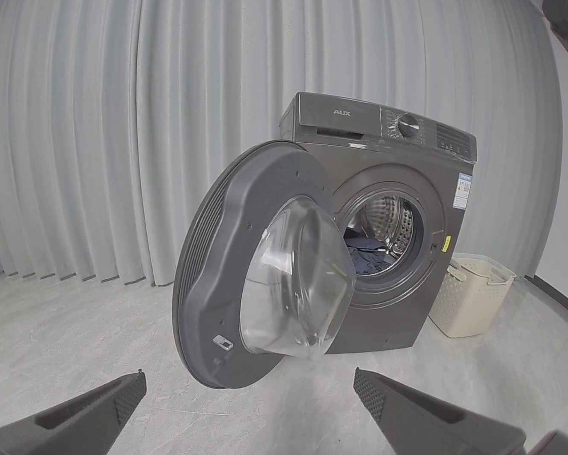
* **viewer distance to the surface at [75, 182] (inches):** 34.8
* **depth at the surface at [194, 181] (inches):** 40.2
* **nearest to cam (the surface at [291, 265]|the surface at [295, 80]):** surface at [291, 265]
* **distance camera to the surface at [97, 190] (inches):** 36.5
* **farther from camera (the surface at [248, 308] vs the surface at [314, 377]):** surface at [314, 377]
